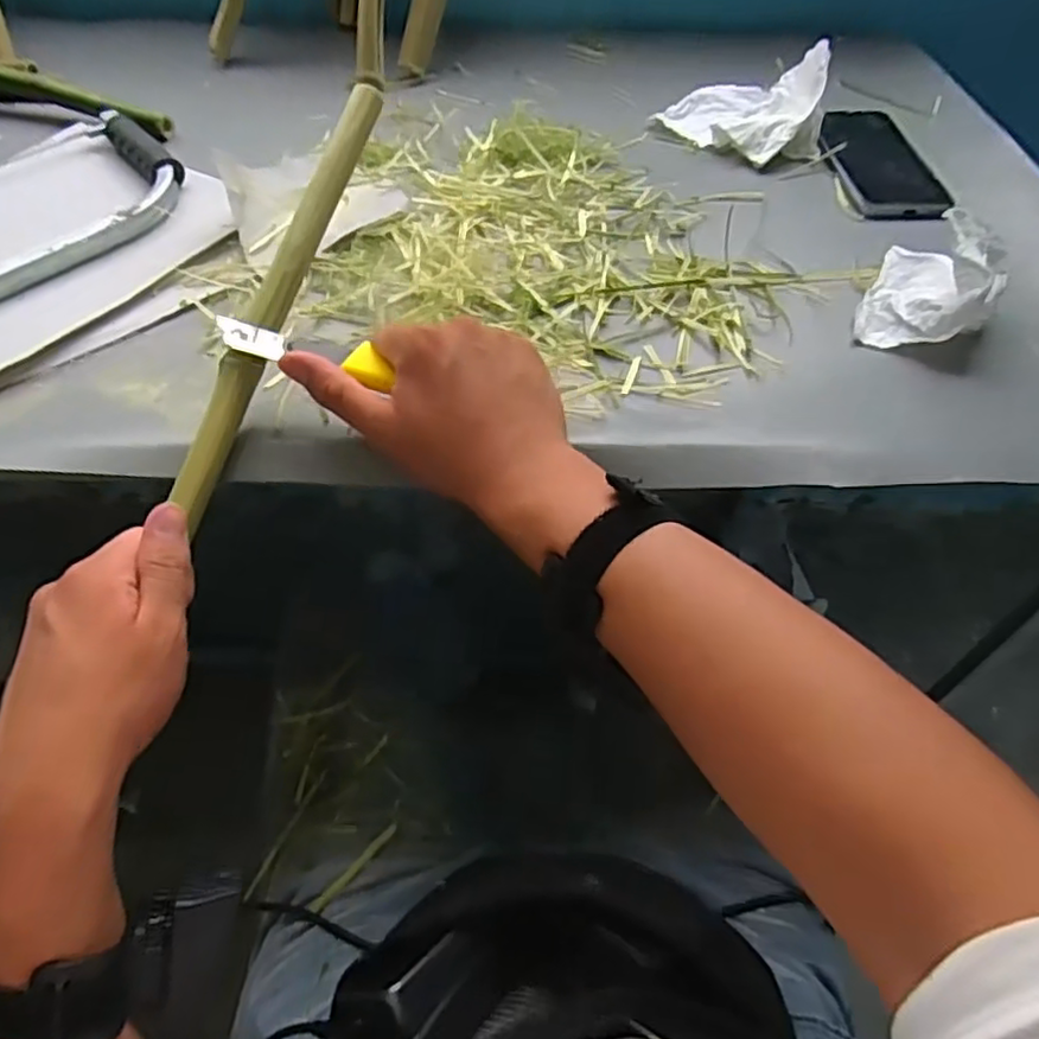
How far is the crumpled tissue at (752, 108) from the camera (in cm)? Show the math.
Opposite edges: (653, 122), (831, 51)
True size parallel to the image plane ≈ 16.5 cm
Apparent size = √((831 − 653)² + (122 − 51)²) = 192 px
Focal length ≈ 750 px
Depth = focal length × true size ÷ apparent size = 750 × 16.5 ÷ 192 = 64.5 cm
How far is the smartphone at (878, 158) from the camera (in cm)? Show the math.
Opposite edges: (834, 111), (920, 220)
True size parallel to the image plane ≈ 11.4 cm
Apparent size = √((920 − 834)² + (220 − 111)²) = 139 px
Depth = focal length × true size ÷ apparent size = 750 × 11.4 ÷ 139 = 61.5 cm
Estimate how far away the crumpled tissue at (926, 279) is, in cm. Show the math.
Opposite edges: (867, 289), (1004, 288)
True size parallel to the image plane ≈ 8.8 cm
Apparent size = √((1004 − 867)² + (289 − 288)²) = 137 px
Depth = focal length × true size ÷ apparent size = 750 × 8.8 ÷ 137 = 48.2 cm
